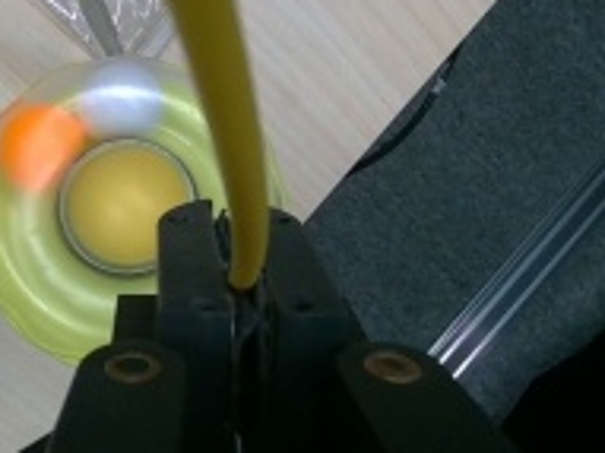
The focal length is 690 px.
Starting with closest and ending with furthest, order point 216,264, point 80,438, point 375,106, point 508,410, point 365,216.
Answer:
1. point 80,438
2. point 216,264
3. point 375,106
4. point 365,216
5. point 508,410

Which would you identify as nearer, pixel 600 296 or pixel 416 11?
pixel 416 11

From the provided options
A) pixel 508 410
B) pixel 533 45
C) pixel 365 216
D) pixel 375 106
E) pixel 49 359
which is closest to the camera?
pixel 49 359

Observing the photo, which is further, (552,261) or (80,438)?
(552,261)

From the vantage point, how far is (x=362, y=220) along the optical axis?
1151 millimetres

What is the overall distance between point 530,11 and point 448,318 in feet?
1.736

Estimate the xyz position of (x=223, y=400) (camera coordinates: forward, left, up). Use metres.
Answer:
(0.084, 0.010, -0.021)

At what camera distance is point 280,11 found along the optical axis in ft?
1.227

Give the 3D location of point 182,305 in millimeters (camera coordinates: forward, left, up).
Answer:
(83, 15, -10)

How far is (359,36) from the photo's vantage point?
0.396 m

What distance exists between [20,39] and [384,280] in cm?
92.6

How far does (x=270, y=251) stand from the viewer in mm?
97

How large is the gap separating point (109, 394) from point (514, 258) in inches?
50.10

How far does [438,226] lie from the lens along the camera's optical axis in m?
1.211

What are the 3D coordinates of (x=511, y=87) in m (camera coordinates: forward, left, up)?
(1.231, -0.338, 0.233)

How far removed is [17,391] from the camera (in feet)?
1.112

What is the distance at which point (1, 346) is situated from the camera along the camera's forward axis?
0.333 m

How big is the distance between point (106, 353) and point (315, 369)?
0.025m

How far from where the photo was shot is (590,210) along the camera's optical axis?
1.335m

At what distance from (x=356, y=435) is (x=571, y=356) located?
1.343 m

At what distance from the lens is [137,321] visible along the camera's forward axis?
9.0 cm

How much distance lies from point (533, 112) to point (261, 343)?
4.103ft

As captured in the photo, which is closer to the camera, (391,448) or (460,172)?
(391,448)
